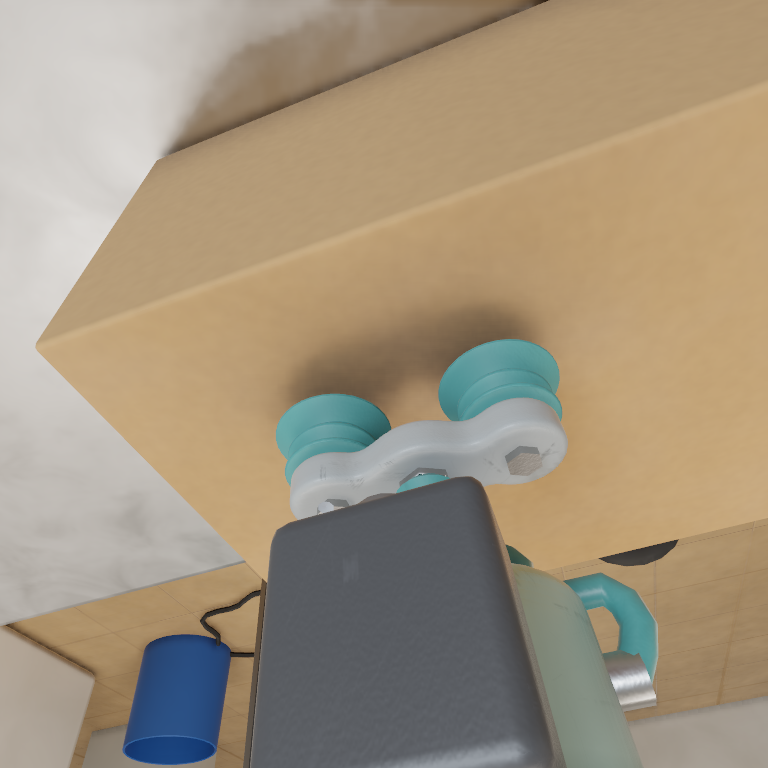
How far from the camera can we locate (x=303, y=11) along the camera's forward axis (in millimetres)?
219

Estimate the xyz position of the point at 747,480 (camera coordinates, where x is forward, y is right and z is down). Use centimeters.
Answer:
(20.9, 13.7, 3.6)

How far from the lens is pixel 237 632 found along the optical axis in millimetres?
2278

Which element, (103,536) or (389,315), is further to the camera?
(103,536)

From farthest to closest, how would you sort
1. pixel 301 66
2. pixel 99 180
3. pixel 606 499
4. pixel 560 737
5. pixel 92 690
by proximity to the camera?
pixel 92 690 → pixel 99 180 → pixel 301 66 → pixel 606 499 → pixel 560 737

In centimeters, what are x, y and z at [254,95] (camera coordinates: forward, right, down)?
(23.7, -5.5, -12.3)

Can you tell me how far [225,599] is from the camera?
82.56 inches

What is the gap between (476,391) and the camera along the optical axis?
139 millimetres

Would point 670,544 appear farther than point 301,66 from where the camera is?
Yes

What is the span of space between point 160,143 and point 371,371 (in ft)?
0.544

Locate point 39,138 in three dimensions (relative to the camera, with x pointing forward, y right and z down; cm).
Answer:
(24.2, -15.1, -10.7)

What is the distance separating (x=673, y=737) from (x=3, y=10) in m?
4.222

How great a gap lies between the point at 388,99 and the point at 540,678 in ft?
0.624

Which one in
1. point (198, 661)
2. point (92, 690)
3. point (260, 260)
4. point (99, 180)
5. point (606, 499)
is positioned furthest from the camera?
point (92, 690)

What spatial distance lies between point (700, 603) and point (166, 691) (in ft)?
7.314

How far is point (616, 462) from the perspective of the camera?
0.644 feet

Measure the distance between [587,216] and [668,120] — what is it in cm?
2.5

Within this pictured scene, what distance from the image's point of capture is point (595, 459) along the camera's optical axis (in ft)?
0.638

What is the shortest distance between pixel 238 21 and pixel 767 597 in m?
2.995

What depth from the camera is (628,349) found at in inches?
6.38

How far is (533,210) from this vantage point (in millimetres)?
131

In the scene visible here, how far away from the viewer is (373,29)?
224 mm

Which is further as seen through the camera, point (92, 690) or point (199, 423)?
point (92, 690)
